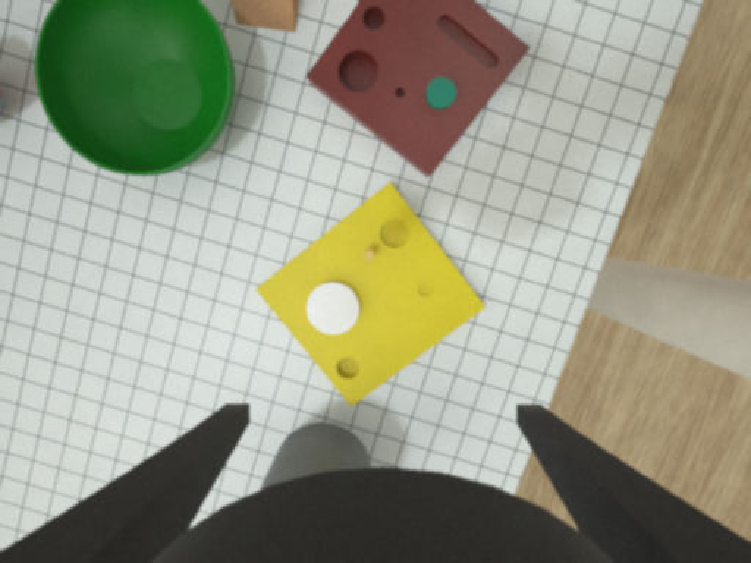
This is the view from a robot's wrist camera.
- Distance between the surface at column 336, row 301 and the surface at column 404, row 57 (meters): 0.16 m
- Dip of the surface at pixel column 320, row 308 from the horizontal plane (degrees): 0°
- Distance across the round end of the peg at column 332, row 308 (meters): 0.04 m
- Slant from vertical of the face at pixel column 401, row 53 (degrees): 90°
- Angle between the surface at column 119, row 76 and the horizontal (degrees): 32°
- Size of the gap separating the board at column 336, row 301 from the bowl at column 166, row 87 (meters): 0.09 m
